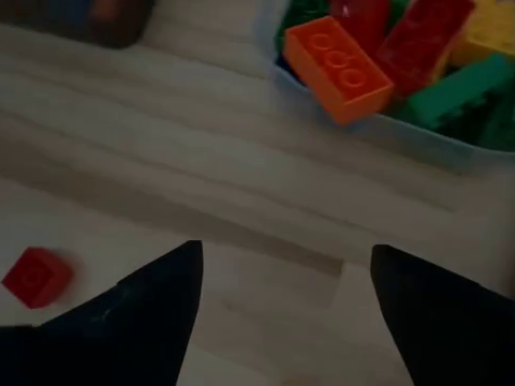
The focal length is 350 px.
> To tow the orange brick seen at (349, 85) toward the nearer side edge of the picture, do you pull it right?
Yes.
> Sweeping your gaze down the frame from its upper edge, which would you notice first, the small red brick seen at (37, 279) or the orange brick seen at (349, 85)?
The orange brick.
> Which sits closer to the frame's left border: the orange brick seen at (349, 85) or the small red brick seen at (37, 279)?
The small red brick.
